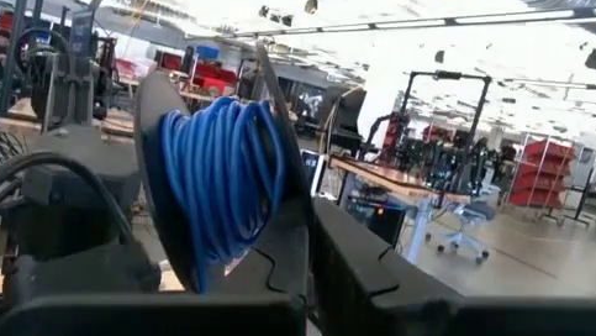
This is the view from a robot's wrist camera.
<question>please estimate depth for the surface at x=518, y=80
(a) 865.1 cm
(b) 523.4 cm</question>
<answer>(b)</answer>
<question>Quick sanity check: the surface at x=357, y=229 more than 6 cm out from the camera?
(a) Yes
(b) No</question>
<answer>(a)</answer>
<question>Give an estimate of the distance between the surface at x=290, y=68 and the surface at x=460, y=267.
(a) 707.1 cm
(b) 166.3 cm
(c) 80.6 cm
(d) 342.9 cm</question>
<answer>(d)</answer>
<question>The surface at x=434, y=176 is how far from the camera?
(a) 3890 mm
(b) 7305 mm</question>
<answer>(a)</answer>
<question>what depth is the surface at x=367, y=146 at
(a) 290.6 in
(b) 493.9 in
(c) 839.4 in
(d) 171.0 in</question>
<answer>(d)</answer>
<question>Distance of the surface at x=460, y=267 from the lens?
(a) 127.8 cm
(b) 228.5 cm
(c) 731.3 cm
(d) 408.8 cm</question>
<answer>(d)</answer>
